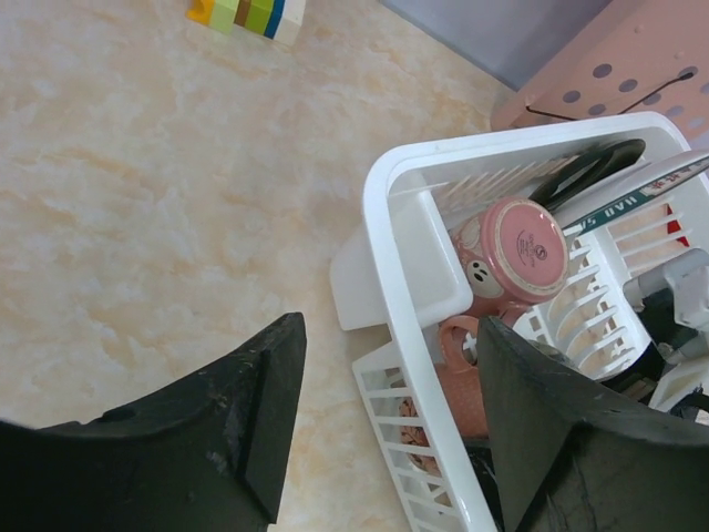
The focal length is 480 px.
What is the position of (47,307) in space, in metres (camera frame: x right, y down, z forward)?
(-0.204, 0.028, 0.330)

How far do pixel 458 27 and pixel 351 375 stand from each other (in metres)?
0.441

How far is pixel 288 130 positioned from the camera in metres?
0.449

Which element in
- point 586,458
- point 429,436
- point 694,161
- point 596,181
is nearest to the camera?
point 586,458

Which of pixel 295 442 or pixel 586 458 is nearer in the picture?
pixel 586 458

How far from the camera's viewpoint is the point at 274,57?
1.528 feet

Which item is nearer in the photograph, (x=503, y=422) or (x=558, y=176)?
(x=503, y=422)

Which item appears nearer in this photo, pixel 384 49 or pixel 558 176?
pixel 558 176

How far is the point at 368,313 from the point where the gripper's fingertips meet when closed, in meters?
0.208

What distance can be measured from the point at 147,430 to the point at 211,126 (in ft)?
1.289

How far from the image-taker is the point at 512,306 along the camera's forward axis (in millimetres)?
347

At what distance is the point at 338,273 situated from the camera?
39.0cm

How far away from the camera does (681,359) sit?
22.3cm

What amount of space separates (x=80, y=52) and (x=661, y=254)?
1.981 ft

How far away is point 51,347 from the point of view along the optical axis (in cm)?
32.5

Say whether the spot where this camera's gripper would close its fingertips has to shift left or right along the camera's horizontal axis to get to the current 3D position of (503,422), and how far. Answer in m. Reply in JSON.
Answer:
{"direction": "right", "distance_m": 0.025}

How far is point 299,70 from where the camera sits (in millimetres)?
474

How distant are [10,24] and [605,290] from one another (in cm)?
60.9

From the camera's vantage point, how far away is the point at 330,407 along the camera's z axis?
0.388 m

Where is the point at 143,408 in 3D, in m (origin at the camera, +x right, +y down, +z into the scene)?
(-0.034, 0.023, 0.080)

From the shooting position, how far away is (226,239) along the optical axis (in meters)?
0.394

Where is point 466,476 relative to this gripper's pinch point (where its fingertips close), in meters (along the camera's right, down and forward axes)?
(0.051, 0.096, 0.109)

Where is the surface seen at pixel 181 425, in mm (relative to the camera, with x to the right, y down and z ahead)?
(-24, 22, 69)

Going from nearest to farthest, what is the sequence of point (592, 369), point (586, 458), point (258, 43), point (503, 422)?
1. point (586, 458)
2. point (503, 422)
3. point (258, 43)
4. point (592, 369)

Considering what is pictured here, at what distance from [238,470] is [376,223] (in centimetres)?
20.8

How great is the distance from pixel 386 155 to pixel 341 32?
28.1 cm

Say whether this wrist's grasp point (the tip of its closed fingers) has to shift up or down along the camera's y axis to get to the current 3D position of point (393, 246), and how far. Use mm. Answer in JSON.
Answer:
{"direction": "up", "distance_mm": 31}
